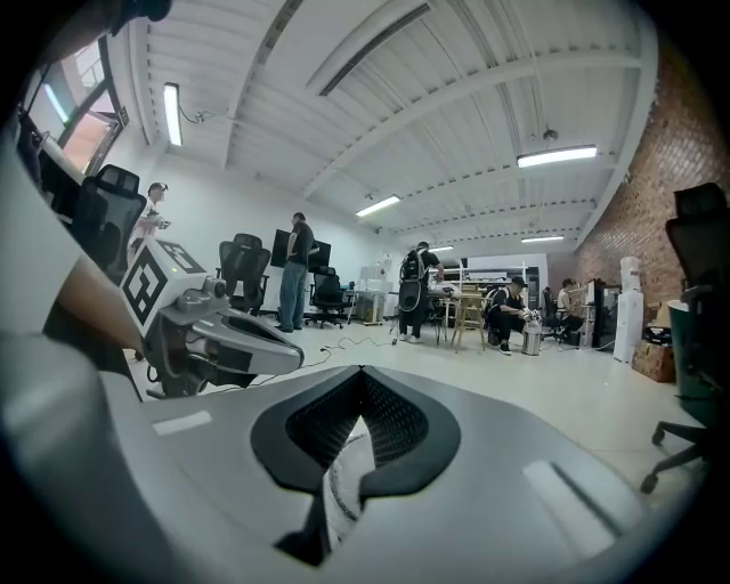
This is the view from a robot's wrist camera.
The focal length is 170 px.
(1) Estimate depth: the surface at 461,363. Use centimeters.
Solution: Depth: 152.8 cm.
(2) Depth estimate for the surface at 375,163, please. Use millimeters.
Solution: It's about 2667 mm away.
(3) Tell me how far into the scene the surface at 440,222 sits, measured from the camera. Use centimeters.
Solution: Around 444.4 cm.
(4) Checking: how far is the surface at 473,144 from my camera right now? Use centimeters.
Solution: Somewhere near 184.6 cm.
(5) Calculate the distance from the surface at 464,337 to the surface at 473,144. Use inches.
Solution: roughly 131.4 in
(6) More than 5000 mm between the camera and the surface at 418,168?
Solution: no
